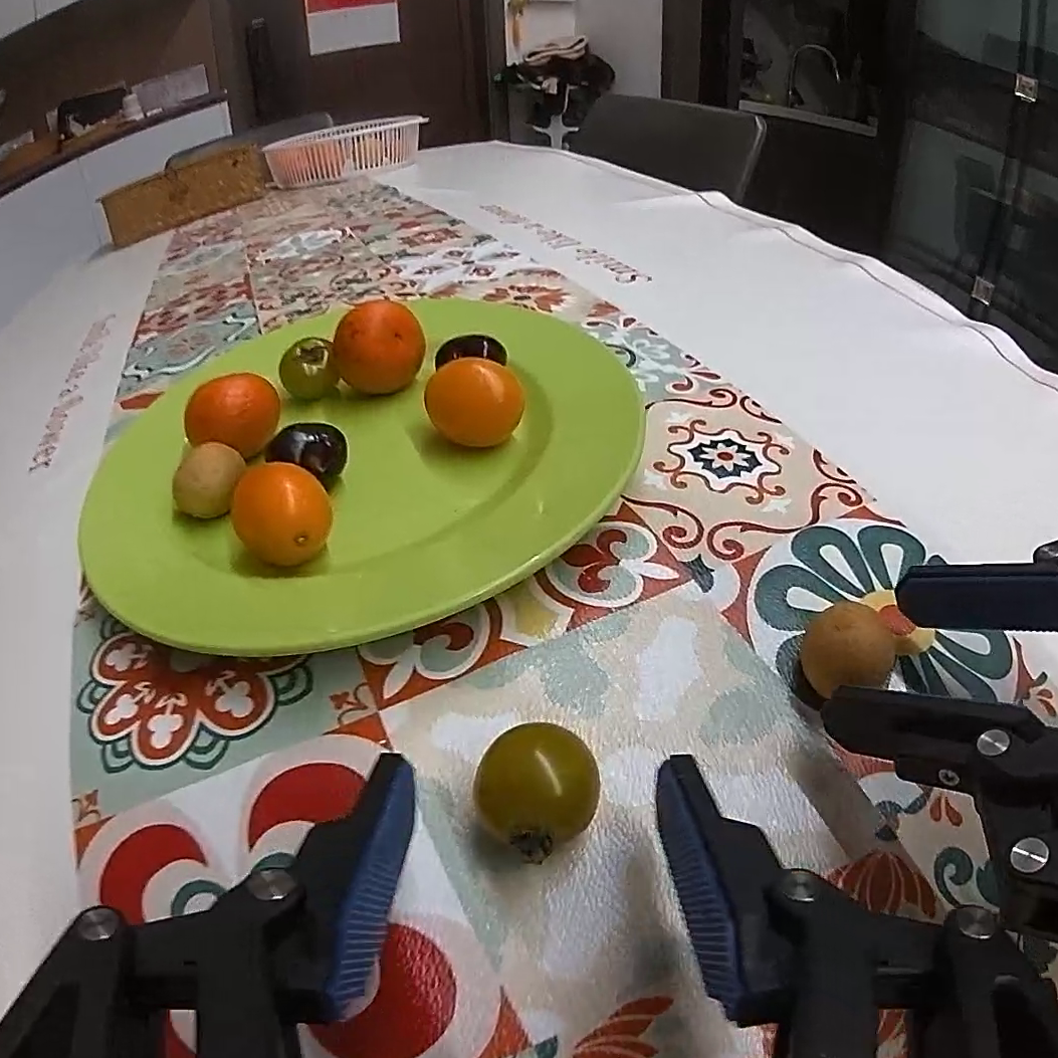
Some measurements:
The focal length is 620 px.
Q: quick check: the green fruit at pixel [538, 789] or the green plate at pixel [543, 492] closer to cam?
A: The green fruit.
Q: Quick check: width of the green fruit at pixel [538, 789]?
A: Around 0.026 m.
Q: Not the pixel distance, the real one: how far is the green plate at pixel [543, 492] from the green fruit at pixel [538, 789]?
A: Around 0.100 m.
